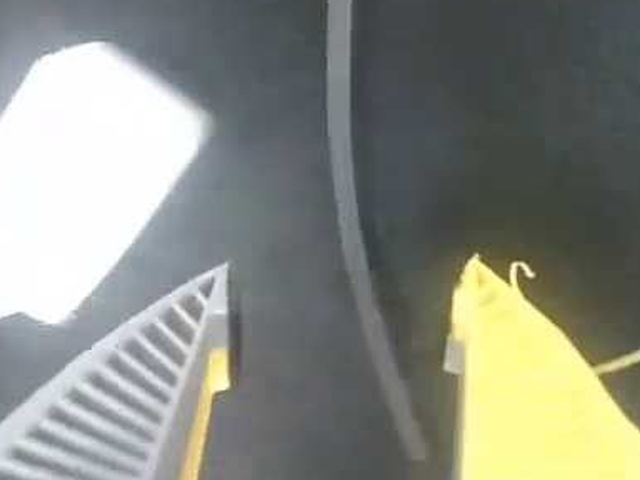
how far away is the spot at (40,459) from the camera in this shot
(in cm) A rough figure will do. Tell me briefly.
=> Looks like 9cm.
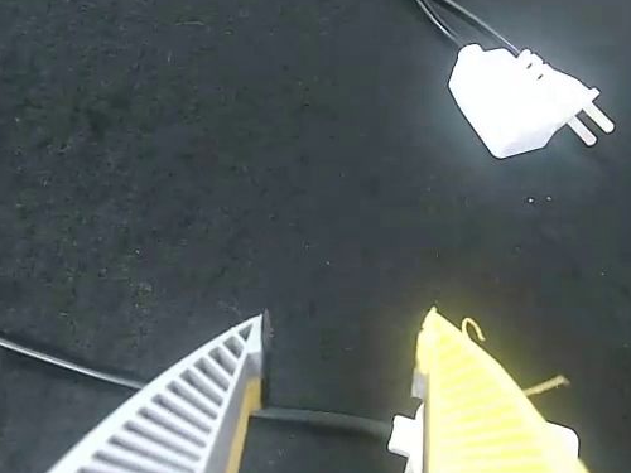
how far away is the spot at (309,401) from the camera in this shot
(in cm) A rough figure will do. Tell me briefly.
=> Looks like 19cm.
